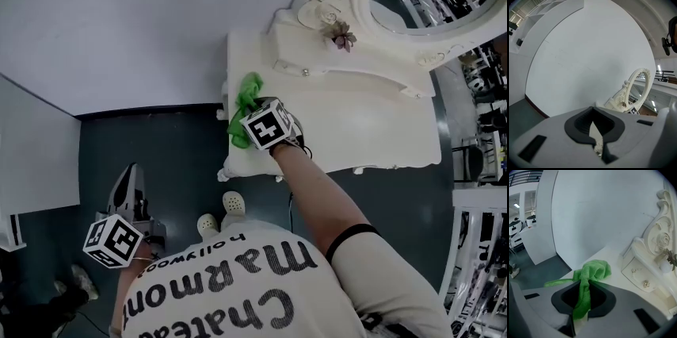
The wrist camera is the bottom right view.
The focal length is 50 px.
closer to camera: the cloth at (594, 271) or the spot at pixel (611, 276)?
cloth at (594, 271)
Tell me if the spot at pixel (585, 257) is nearer to the camera than 33 cm.
No
nearer the camera? the tabletop at (618, 280) or the spot at pixel (591, 228)
tabletop at (618, 280)
